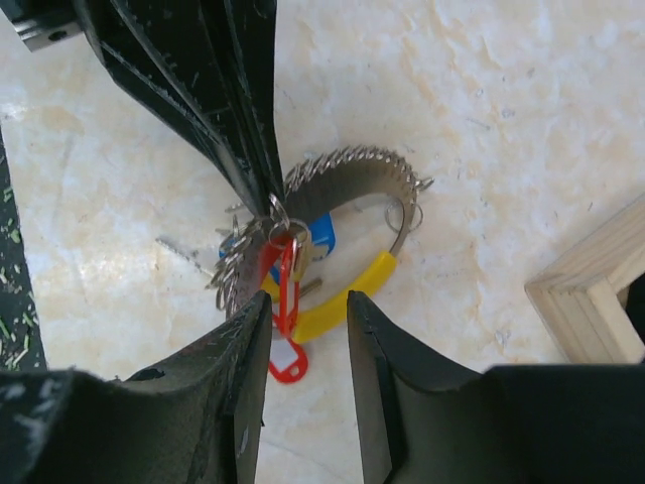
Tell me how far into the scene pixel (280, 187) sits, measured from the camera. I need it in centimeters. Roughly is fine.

15

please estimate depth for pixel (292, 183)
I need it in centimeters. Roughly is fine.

18

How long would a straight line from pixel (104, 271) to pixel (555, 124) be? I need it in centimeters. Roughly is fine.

31

